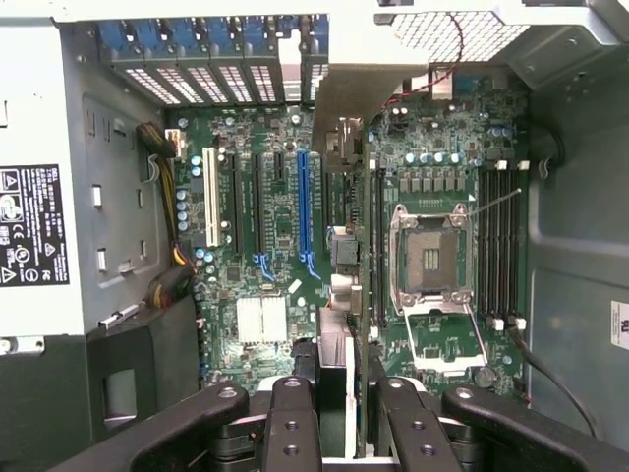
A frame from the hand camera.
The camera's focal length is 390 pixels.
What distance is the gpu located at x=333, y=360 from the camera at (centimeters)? I'd say 11.9 cm.
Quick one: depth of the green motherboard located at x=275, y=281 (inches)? The green motherboard located at x=275, y=281 sits about 14.0 in away.
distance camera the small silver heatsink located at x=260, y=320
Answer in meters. 0.352 m or so.
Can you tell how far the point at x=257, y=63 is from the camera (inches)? The camera is 9.7 in from the point at x=257, y=63.
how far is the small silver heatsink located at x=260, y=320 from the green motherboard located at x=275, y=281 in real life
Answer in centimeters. roughly 3.7 cm
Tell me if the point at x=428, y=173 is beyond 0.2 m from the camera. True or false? true
